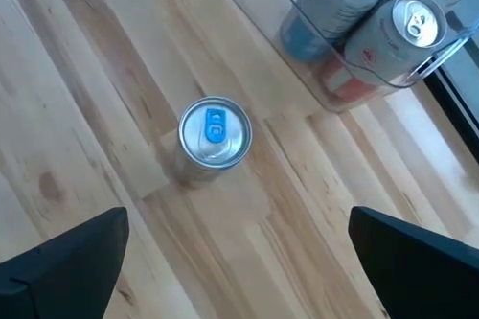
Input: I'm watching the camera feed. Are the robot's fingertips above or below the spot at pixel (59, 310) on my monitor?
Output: above
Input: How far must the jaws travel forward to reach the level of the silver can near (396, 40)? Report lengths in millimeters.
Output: approx. 198 millimeters
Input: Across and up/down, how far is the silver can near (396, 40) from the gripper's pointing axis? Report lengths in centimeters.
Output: right 15.0 centimeters and up 6.4 centimeters
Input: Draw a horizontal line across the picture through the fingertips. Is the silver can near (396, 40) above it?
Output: yes
